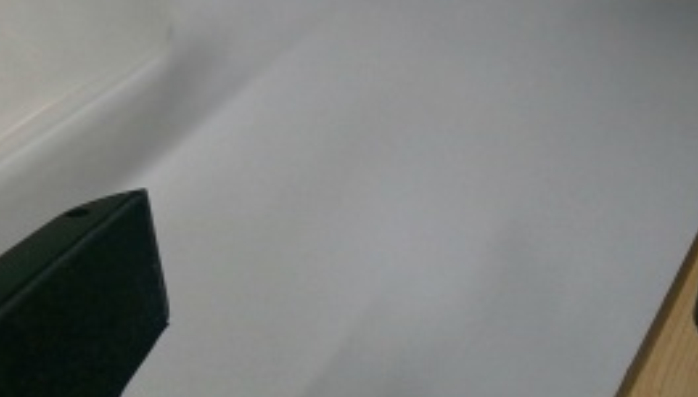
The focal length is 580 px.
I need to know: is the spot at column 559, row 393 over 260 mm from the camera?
no

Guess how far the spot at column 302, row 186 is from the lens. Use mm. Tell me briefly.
Close to 184 mm.

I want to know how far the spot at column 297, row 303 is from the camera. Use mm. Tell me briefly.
Estimated at 160 mm.

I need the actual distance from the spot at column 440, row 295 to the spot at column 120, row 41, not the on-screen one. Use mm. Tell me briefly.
Close to 136 mm.

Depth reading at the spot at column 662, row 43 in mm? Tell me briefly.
It's about 222 mm away.

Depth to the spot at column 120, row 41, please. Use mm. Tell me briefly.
I'd estimate 201 mm.

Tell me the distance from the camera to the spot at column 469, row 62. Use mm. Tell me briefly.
Around 217 mm.

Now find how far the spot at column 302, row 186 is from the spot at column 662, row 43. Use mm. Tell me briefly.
Somewhere around 155 mm.

